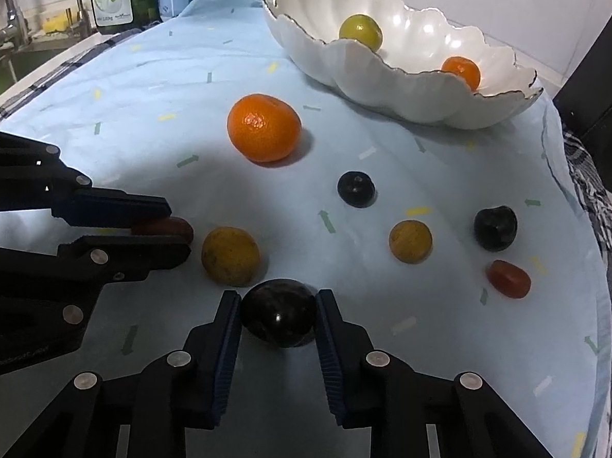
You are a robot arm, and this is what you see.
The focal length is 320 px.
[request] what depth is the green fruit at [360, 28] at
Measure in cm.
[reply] 28.1 centimeters
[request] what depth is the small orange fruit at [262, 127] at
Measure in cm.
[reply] 17.7 centimeters
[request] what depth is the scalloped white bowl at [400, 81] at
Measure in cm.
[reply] 18.2 centimeters
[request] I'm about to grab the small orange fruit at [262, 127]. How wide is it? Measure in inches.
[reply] 1.8 inches
